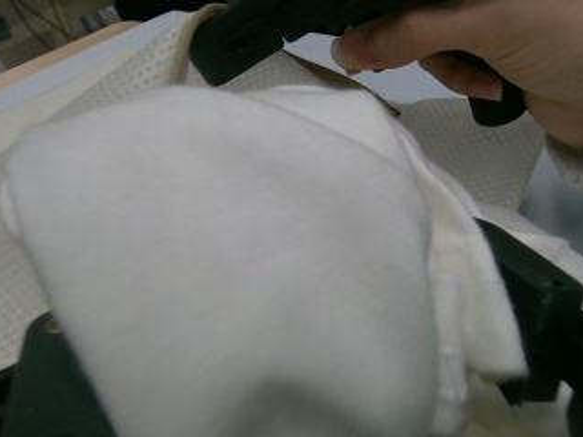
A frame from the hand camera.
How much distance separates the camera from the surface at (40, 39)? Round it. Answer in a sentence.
The photo places the surface at (40, 39) at a depth of 50 inches.

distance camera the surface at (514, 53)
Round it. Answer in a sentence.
Relative to the camera, the surface at (514, 53) sits at a depth of 6 inches.

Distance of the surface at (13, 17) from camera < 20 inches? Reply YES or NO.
NO

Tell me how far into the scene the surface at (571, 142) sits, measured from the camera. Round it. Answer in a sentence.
From the lens, the surface at (571, 142) is about 7 inches away.

